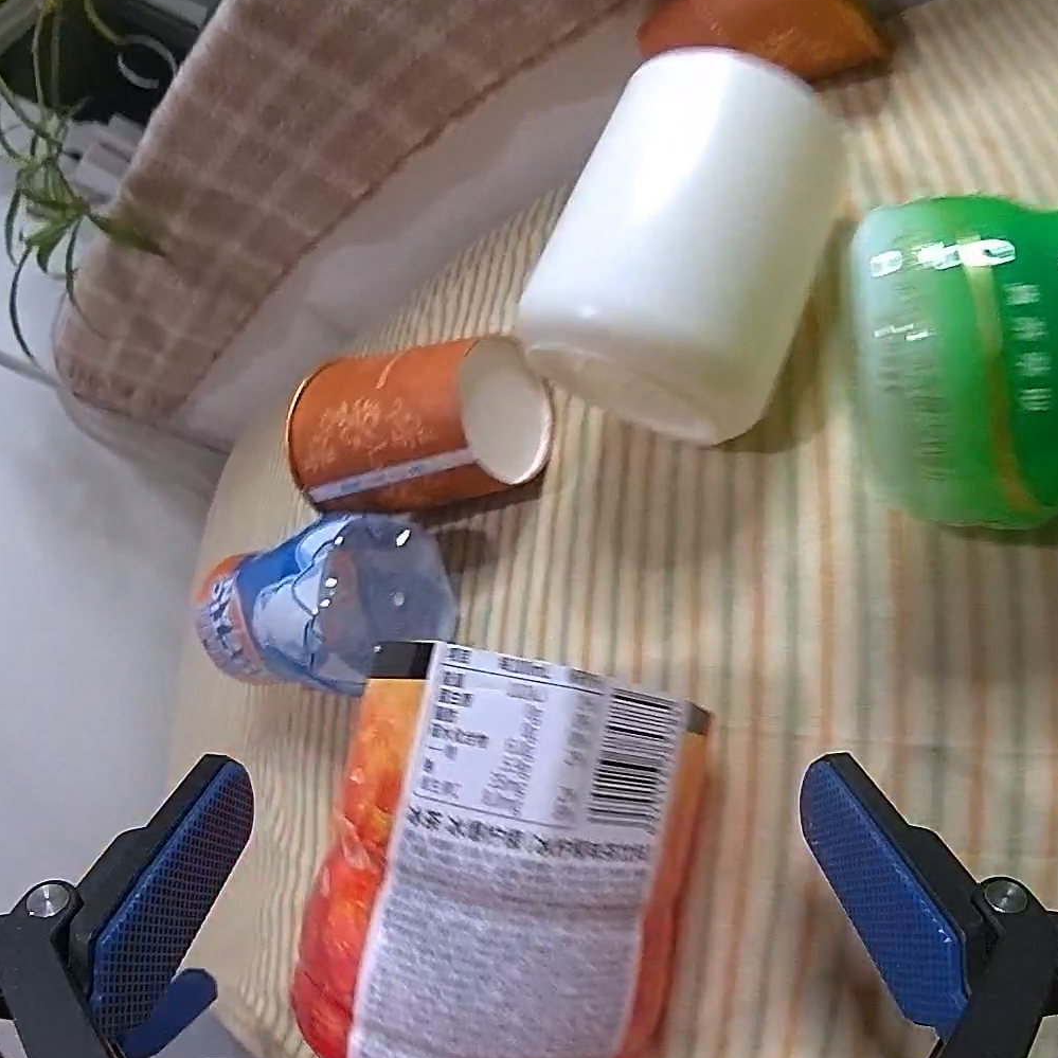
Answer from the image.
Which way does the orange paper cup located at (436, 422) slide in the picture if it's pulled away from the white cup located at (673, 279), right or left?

left

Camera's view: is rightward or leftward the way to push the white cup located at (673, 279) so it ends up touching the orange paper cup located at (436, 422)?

leftward

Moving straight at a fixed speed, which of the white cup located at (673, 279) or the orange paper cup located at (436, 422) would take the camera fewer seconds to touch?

the white cup

